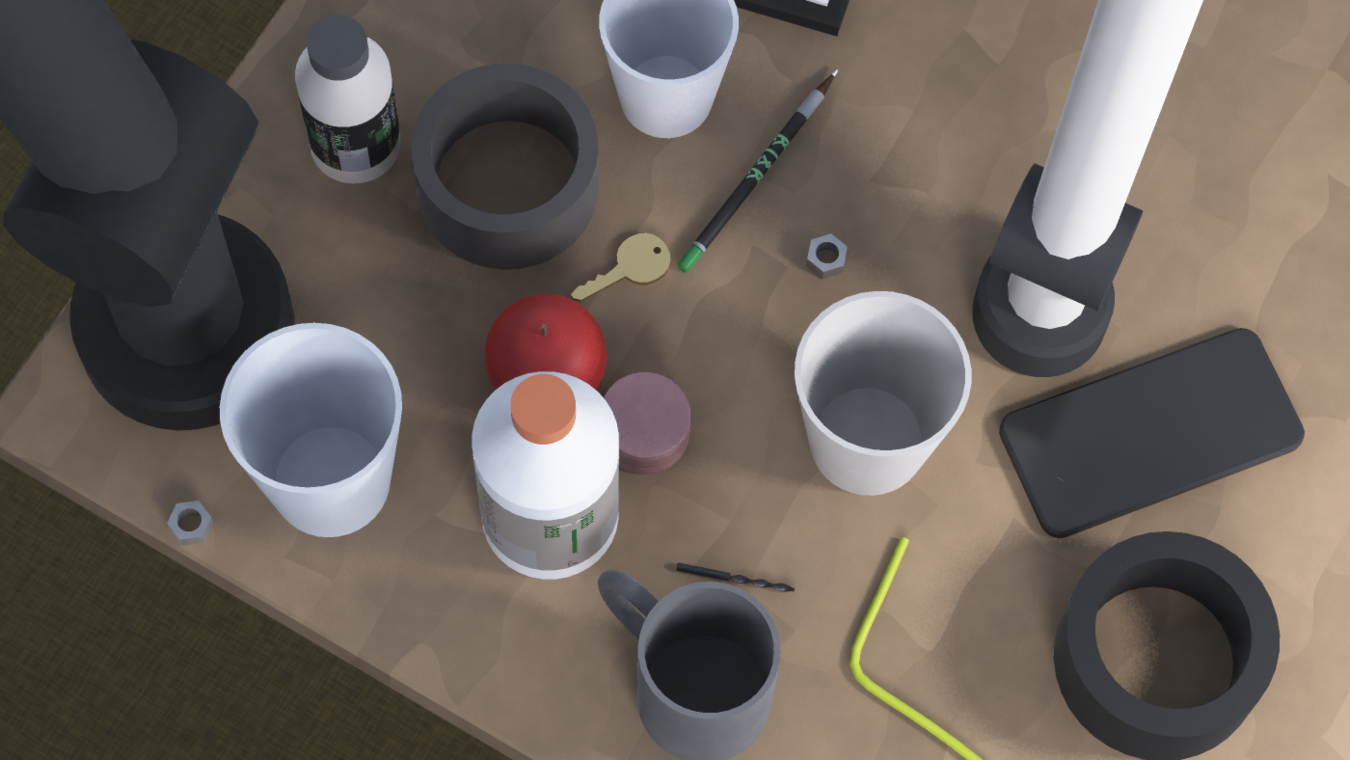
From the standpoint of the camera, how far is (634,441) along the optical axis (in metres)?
1.526

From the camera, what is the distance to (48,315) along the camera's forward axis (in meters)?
2.314

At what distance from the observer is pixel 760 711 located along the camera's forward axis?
1.446m

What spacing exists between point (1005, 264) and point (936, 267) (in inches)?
4.51

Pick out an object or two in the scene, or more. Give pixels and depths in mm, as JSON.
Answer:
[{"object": "cylinder", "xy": [649, 421], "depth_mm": 1530}, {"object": "bottle", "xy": [547, 474], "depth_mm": 1414}]

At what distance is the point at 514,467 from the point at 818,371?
183 millimetres

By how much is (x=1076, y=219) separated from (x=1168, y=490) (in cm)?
18.6

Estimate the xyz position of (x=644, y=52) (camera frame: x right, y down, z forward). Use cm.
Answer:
(-1.6, -17.5, 162.1)

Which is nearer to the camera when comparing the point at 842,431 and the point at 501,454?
the point at 501,454

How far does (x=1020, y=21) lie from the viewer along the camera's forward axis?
1645mm

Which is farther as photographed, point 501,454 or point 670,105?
point 670,105

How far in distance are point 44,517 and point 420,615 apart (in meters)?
0.812

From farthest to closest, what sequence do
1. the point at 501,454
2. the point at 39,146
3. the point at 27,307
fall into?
the point at 27,307 → the point at 501,454 → the point at 39,146

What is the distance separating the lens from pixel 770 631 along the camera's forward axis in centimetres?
143.1

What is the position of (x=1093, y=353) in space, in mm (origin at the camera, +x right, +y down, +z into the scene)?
(216, -14, 1571)

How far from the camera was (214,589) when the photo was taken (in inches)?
88.12

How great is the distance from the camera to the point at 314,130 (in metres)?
1.557

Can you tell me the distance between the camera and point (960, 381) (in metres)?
1.476
